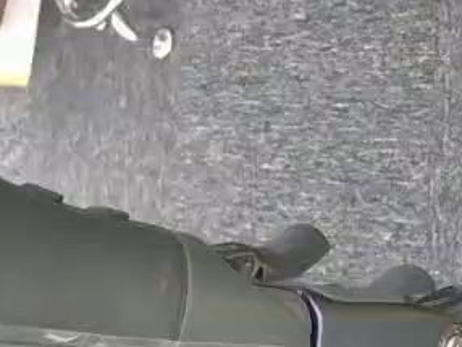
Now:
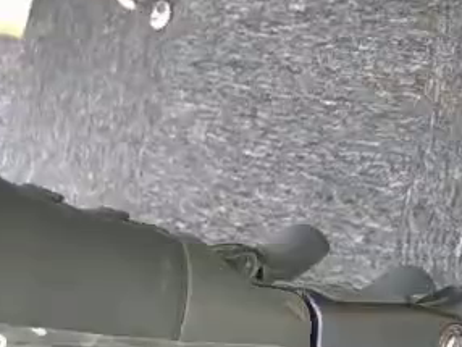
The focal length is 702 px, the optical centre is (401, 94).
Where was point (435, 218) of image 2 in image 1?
[461, 204]
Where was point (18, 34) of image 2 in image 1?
[24, 84]
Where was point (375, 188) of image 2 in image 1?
[397, 183]
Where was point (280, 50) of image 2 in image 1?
[285, 61]
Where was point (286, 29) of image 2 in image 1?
[290, 39]
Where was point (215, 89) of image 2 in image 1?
[226, 109]
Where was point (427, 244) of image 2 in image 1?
[456, 231]
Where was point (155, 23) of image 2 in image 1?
[159, 52]
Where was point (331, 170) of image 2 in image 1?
[352, 171]
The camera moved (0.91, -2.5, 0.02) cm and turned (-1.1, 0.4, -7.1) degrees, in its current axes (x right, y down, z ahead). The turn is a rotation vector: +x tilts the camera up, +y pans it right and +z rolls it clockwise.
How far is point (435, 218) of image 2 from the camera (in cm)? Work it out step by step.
Same point in image 1: (461, 204)
Lens distortion: small
Corrected for the turn = (461, 204) rotated by (1.1, -0.4, 7.1) degrees = (443, 196)
Shift in y = 196 - 218 = -22 px
Pixels from centre = 196 - 94 = 102 px
Depth = (focal length · move down - pixels from centre · move ahead) / shift = (702 · (-2.5) - 102 · 0.02) / (-22) = (-1755 - 2.04) / (-22) = -1757.04 / (-22) = 79.9 cm
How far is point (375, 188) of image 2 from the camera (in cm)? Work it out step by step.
Same point in image 1: (397, 183)
Lens distortion: small
Corrected for the turn = (397, 183) rotated by (1.1, -0.4, 7.1) degrees = (382, 168)
Shift in y = 168 - 188 = -20 px
Pixels from centre = 168 - 94 = 74 px
Depth = (focal length · move down - pixels from centre · move ahead) / shift = (702 · (-2.5) - 74 · 0.02) / (-20) = (-1755 - 1.48) / (-20) = -1756.48 / (-20) = 87.8 cm
